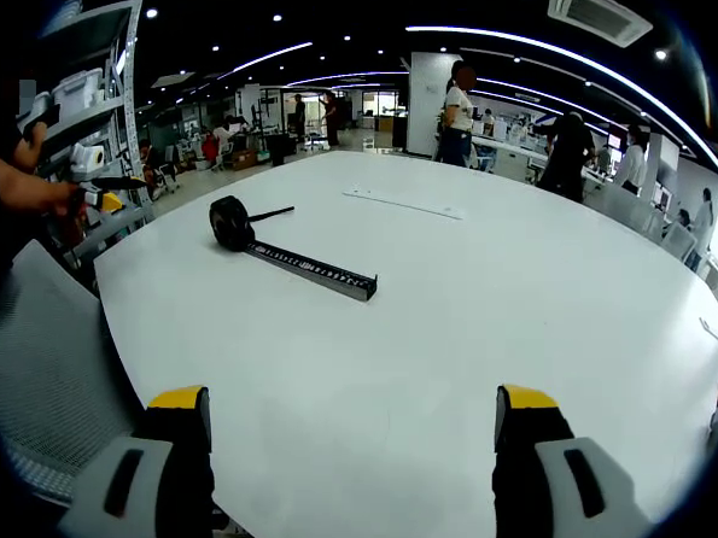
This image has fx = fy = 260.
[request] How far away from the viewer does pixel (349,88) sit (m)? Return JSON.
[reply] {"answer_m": 5.412}
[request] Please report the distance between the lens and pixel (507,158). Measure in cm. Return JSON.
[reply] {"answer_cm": 246.3}
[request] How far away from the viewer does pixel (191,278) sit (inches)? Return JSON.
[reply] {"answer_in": 13.2}
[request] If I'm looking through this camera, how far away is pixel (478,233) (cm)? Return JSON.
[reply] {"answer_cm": 45.6}
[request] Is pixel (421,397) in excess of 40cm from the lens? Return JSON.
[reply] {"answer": false}
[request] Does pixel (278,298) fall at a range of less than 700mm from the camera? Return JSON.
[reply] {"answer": true}
